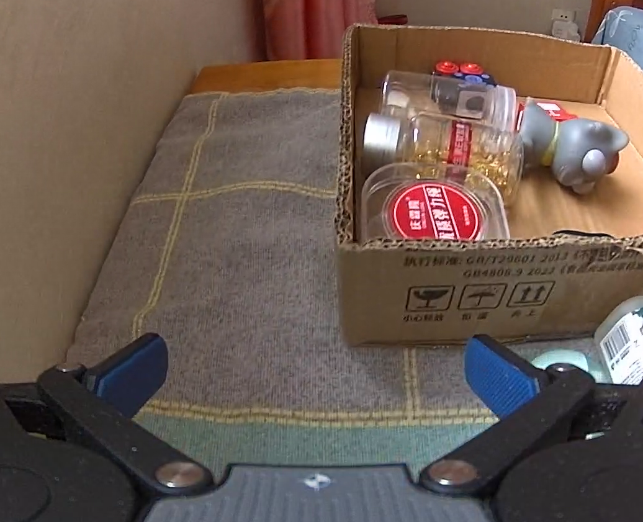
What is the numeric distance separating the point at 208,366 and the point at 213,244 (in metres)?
0.083

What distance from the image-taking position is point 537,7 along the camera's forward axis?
118.2 cm

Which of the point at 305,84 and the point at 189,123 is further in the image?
the point at 305,84

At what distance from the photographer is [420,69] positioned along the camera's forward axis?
364 mm

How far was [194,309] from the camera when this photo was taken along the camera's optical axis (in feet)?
0.823

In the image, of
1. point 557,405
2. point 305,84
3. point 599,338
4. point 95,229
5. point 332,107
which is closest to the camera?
point 557,405

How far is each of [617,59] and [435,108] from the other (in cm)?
21.8

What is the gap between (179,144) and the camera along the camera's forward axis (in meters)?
0.353

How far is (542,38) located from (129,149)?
351 millimetres

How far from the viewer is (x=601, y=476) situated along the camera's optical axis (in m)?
0.052

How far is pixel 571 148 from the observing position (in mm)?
249

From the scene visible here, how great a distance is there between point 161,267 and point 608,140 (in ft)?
0.941

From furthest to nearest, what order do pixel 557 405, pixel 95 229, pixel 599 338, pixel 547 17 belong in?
pixel 547 17
pixel 95 229
pixel 599 338
pixel 557 405

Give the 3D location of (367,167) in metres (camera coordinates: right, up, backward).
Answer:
(0.026, 0.052, -0.257)

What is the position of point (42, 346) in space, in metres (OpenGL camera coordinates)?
(-0.151, -0.049, -0.217)

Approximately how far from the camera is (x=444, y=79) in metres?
0.285

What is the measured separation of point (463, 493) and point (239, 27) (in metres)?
0.686

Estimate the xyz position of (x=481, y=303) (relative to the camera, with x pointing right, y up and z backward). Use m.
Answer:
(0.073, -0.020, -0.202)

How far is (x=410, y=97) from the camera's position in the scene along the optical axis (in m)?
0.280

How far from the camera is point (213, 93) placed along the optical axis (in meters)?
0.409

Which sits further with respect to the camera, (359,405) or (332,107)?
(332,107)

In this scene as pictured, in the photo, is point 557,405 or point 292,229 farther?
point 292,229

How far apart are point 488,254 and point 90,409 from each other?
151mm
